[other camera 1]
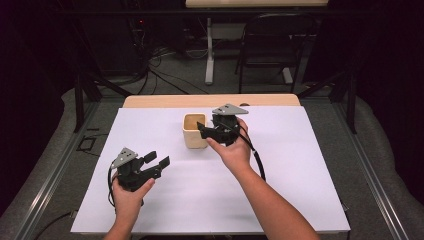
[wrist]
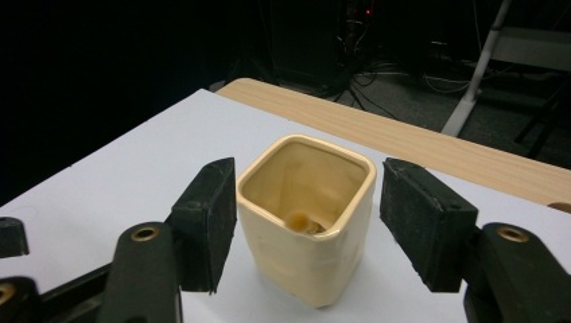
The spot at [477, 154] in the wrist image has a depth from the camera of 38 cm.
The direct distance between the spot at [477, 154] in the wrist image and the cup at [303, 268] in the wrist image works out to 32 cm.
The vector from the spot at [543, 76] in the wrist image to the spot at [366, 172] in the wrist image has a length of 202 cm.
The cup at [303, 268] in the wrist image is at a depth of 19 cm.
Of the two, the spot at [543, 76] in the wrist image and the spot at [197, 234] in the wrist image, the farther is the spot at [543, 76] in the wrist image.
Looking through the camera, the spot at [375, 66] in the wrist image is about 192 cm away.
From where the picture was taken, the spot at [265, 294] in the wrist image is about 25 cm away.
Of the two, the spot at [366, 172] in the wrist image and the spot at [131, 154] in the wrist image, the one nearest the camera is the spot at [366, 172] in the wrist image.
